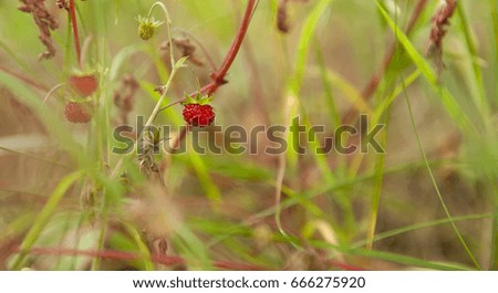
From one end to the other, the red wild strawberry at pixel (198, 114) is roughly 11 mm.
The 3D distance between the red wild strawberry at pixel (198, 114) and the red plant stem at pixel (134, 257) comes to 65 mm.
The scene depth at the red wild strawberry at pixel (198, 114) is 378 mm.
